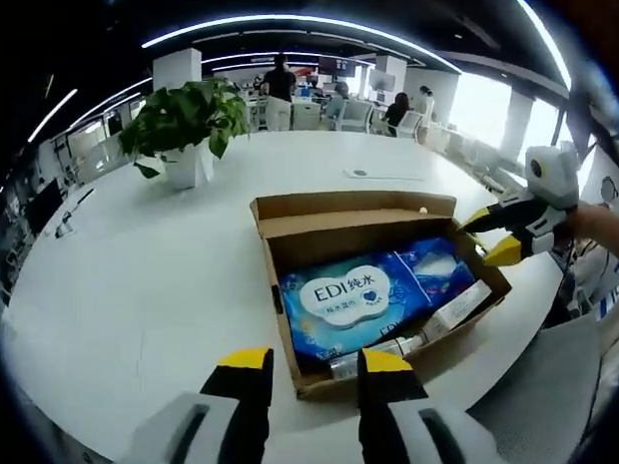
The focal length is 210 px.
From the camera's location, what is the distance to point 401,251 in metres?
0.272

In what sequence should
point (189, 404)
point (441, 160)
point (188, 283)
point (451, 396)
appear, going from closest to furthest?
point (189, 404) < point (451, 396) < point (188, 283) < point (441, 160)

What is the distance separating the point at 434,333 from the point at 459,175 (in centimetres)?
90.2

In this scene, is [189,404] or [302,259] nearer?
[189,404]

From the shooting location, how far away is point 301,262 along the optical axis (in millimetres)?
252

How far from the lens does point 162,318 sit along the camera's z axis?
220 millimetres

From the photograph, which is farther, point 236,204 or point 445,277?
point 236,204

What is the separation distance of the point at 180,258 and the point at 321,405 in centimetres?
30.6

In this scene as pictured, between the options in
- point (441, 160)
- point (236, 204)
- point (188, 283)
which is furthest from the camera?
point (441, 160)

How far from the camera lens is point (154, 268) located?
0.935 feet

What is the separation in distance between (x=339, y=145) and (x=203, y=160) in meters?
0.564

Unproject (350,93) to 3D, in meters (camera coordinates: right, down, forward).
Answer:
(0.509, -1.815, 2.257)

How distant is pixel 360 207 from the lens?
406 millimetres

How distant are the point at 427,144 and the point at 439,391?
4.074 m

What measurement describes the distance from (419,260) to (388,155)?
671 millimetres

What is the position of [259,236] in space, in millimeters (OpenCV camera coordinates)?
(-87, 8, 356)

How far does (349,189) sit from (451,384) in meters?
0.462

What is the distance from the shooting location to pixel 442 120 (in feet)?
11.844

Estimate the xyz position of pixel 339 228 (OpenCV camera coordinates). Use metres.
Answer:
(0.035, -0.005, 0.239)

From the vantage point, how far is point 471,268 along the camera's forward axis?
244 millimetres

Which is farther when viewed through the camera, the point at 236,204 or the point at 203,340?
the point at 236,204

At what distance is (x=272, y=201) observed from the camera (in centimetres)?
35.9

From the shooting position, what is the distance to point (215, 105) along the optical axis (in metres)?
0.400
